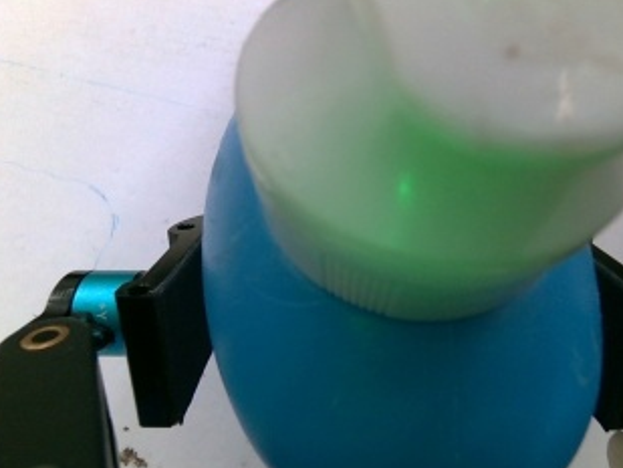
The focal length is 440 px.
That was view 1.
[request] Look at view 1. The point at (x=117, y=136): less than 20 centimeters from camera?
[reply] No
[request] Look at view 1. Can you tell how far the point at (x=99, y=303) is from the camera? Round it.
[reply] 8 centimeters
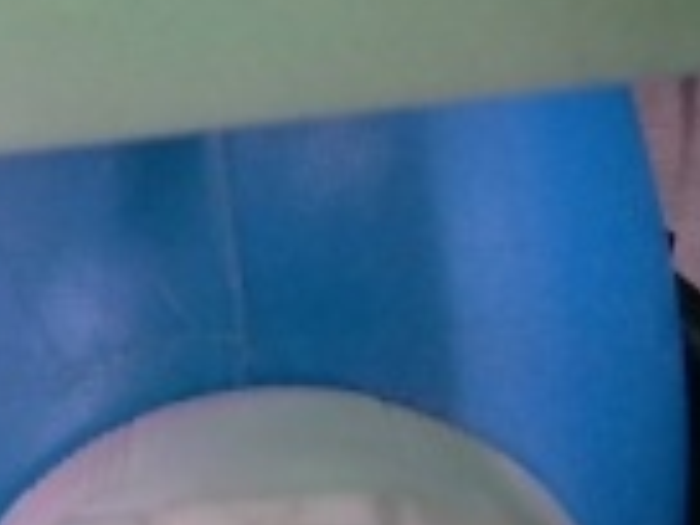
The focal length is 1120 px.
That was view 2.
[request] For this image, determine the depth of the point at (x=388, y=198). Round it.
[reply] 8 centimeters
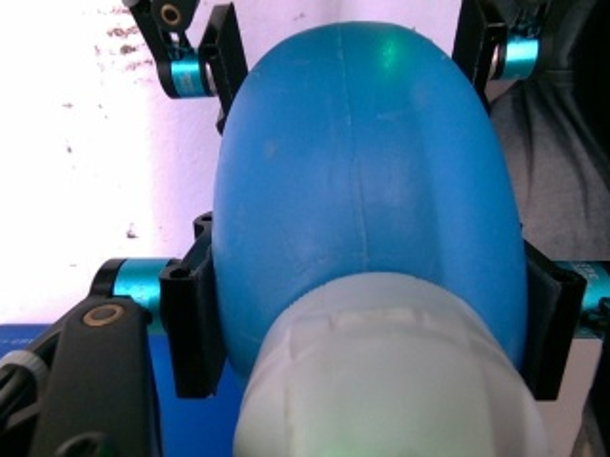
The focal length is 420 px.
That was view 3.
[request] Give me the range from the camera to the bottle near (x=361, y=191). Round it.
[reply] 8 centimeters
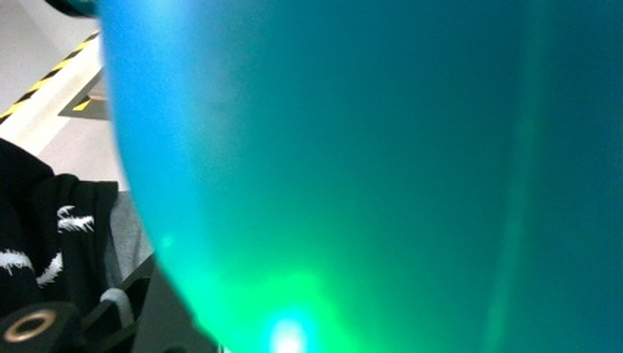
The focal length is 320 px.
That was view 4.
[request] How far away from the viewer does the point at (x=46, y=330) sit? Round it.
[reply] 6 centimeters
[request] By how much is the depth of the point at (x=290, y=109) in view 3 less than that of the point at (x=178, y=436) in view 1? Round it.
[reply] 11 centimeters
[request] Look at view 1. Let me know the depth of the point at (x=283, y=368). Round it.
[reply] 7 centimeters
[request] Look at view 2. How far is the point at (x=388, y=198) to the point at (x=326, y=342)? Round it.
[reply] 1 centimeter
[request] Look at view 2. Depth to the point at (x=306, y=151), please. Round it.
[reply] 7 centimeters
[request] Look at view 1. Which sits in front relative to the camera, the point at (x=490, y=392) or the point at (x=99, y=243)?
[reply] The point at (x=490, y=392)
